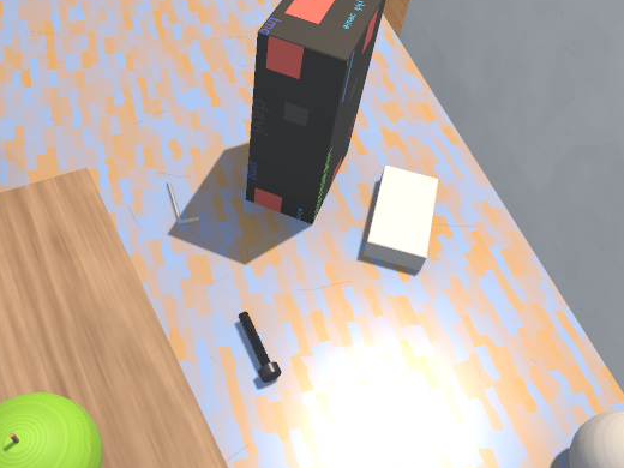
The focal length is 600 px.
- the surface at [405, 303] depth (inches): 19.0
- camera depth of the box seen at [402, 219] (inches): 20.0
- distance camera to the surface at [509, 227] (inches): 21.5
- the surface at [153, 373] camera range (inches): 16.4
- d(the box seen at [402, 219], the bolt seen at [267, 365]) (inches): 6.9
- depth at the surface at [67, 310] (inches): 17.2
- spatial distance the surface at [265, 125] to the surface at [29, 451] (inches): 10.4
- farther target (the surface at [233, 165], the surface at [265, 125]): surface at [233, 165]
